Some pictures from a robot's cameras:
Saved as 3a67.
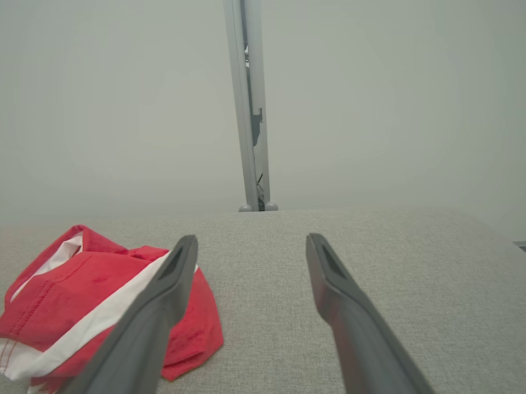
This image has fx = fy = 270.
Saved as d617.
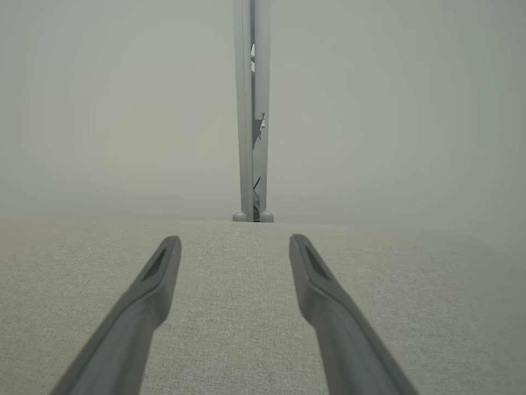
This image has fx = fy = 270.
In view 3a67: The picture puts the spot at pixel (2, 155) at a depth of 72.0 cm.
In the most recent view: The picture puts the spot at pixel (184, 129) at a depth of 67.1 cm.
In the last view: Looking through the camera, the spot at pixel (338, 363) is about 6.8 cm away.
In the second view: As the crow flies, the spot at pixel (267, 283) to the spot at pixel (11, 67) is 80.7 cm.
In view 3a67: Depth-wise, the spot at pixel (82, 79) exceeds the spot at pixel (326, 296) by 57.6 cm.
